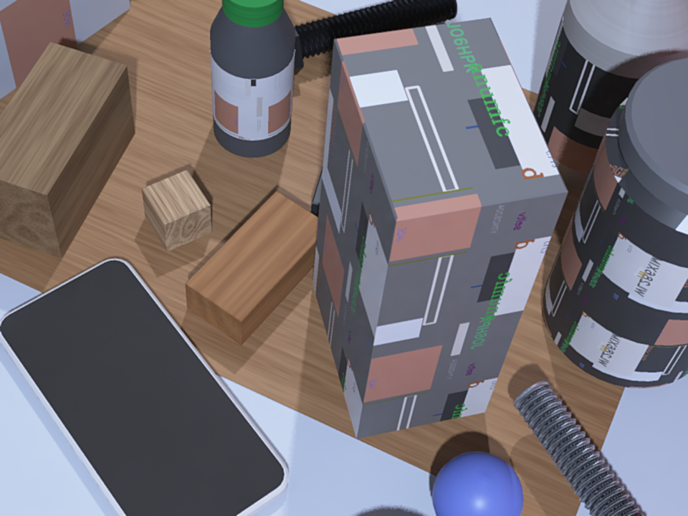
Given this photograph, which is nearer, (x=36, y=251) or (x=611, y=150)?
(x=611, y=150)

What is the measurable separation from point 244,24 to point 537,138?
0.631 feet

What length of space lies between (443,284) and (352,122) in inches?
2.77

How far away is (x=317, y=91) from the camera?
2.187 ft

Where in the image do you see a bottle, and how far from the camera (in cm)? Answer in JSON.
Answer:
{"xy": [252, 76], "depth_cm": 58.3}

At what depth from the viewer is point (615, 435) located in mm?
560

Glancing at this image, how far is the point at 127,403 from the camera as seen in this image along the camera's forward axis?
54.2cm

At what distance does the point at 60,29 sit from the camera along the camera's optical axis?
2.140 ft

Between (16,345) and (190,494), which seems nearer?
(190,494)

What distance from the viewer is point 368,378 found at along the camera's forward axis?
49.8cm

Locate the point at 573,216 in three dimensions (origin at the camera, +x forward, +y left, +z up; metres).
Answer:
(0.538, -0.105, 0.019)

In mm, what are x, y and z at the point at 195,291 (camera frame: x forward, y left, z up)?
(561, 71, -16)

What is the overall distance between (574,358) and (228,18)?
0.234 meters

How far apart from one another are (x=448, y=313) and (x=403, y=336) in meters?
0.021

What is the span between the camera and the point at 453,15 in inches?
27.13

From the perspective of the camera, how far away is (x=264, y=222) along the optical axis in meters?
0.585

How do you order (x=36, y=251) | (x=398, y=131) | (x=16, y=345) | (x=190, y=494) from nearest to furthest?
(x=398, y=131) < (x=190, y=494) < (x=16, y=345) < (x=36, y=251)

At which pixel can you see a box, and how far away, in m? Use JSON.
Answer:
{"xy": [428, 221], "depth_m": 0.408}

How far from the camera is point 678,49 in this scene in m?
0.554
